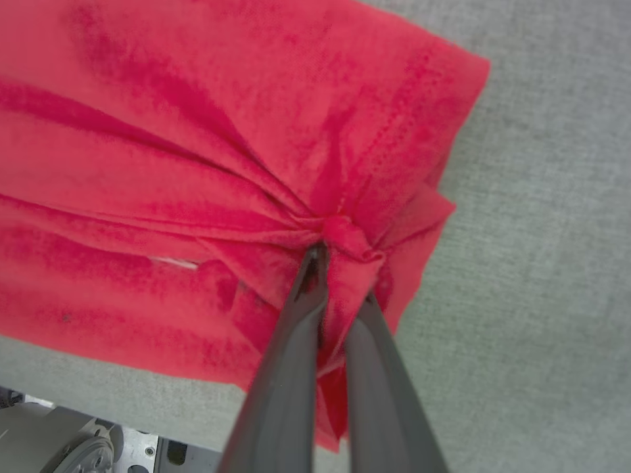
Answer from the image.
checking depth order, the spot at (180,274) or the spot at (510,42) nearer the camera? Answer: The spot at (510,42), I think.
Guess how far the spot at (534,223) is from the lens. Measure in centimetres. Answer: Its depth is about 10 cm.
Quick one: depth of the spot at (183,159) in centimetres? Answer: 10 cm, roughly.
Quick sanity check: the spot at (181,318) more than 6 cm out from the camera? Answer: yes
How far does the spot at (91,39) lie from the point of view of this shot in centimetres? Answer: Close to 9 cm.
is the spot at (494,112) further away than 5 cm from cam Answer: yes
